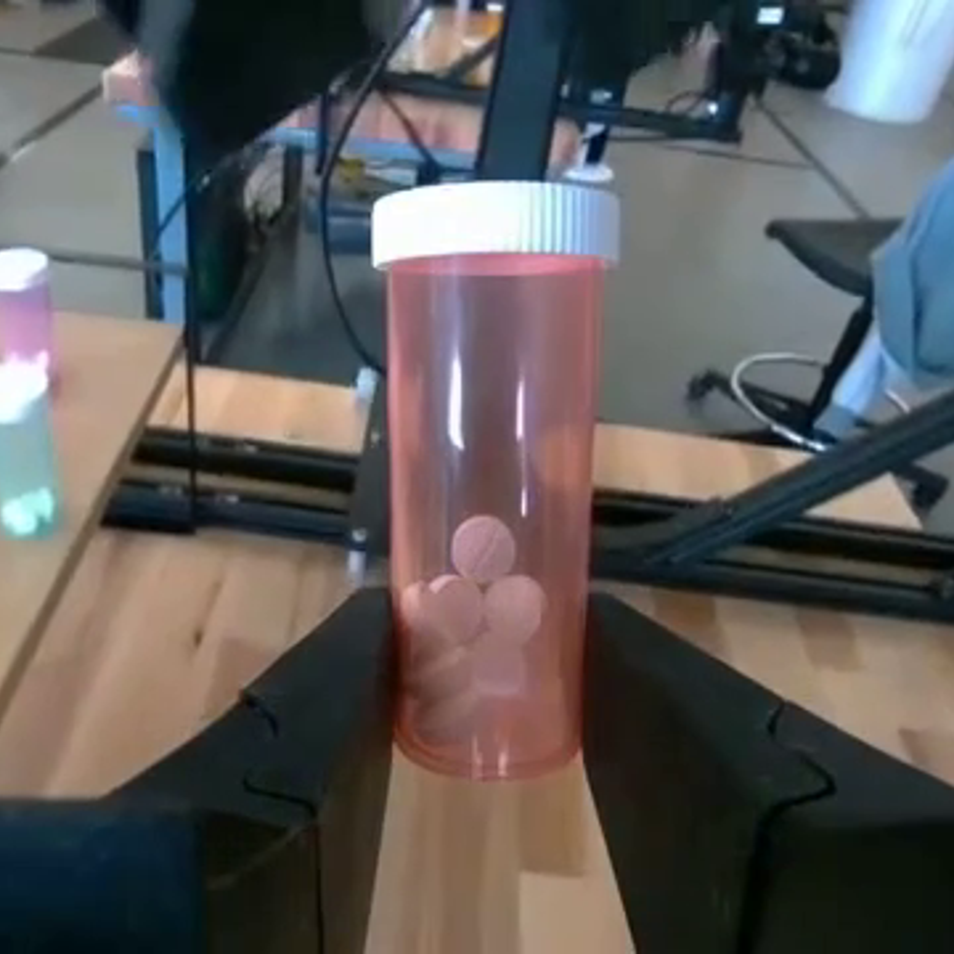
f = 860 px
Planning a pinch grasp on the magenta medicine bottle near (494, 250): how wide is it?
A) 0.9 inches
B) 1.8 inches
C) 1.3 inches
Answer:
A)
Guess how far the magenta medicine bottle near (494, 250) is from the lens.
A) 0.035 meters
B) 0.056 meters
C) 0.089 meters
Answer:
C)
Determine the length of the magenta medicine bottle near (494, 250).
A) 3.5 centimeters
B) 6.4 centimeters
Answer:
B)
